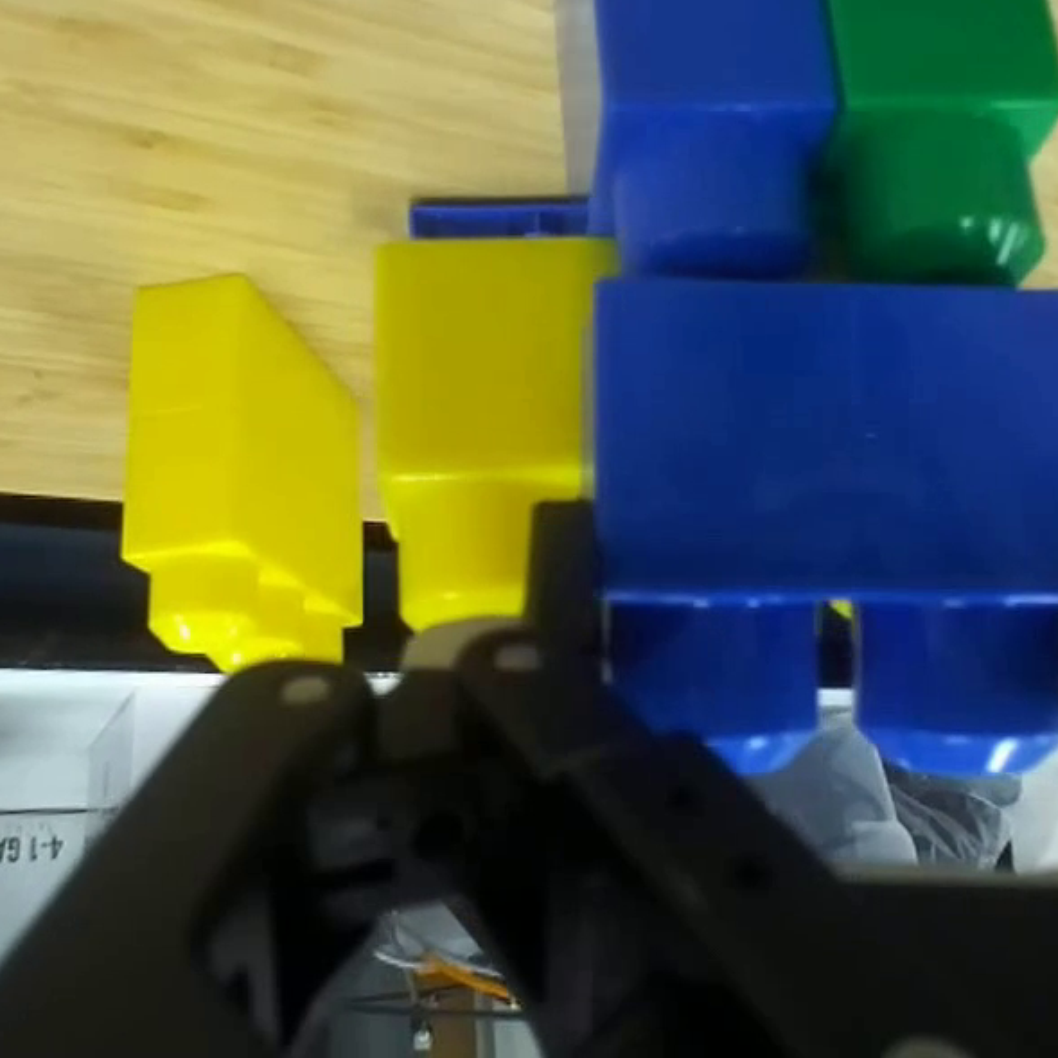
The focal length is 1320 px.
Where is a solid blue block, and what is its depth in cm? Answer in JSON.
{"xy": [960, 688], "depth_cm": 15.2}
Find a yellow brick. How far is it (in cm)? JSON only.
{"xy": [241, 410], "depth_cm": 34.2}
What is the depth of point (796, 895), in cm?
8.4
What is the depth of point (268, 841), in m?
0.095
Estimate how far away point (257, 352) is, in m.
0.356
